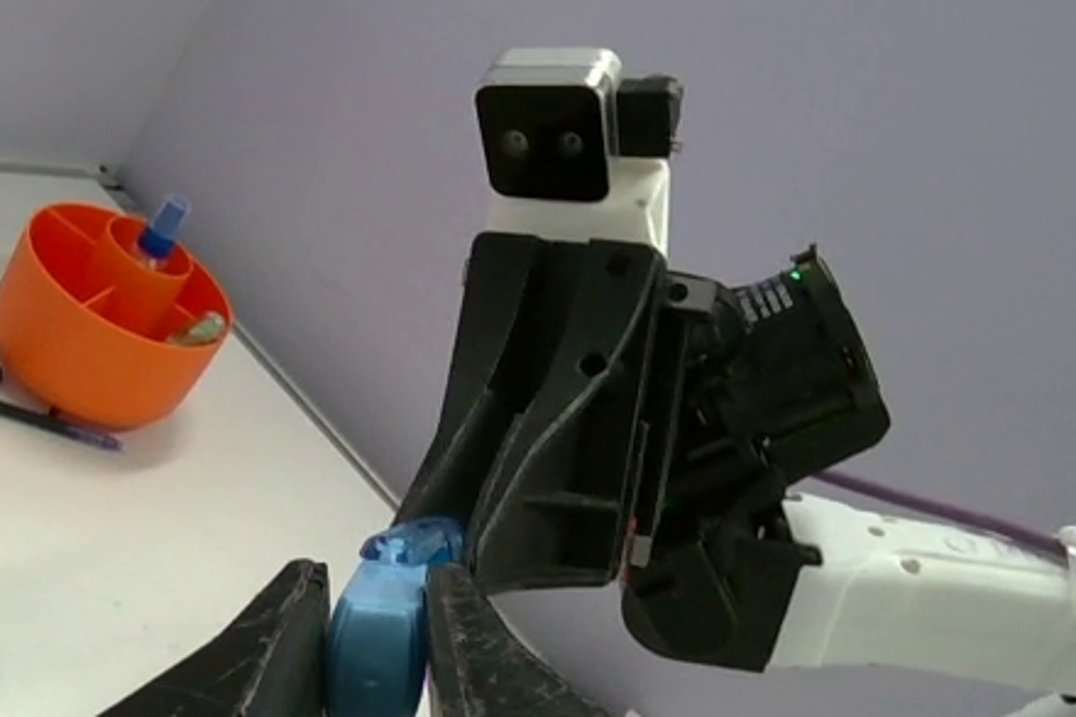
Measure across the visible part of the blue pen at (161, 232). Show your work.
True size ~ 4.9 cm
Edge pixels: (147, 262), (179, 196)
Apparent size = sqrt((179 - 147)**2 + (262 - 196)**2) = 73 px
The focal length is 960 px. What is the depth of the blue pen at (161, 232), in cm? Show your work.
Depth = focal length * true size / apparent size = 960 * 4.9 / 73 = 64.4 cm
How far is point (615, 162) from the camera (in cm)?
29.3
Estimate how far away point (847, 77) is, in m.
0.651
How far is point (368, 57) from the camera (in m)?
0.827
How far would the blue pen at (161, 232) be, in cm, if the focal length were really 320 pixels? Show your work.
Depth = focal length * true size / apparent size = 320 * 4.9 / 73 = 21.5 cm
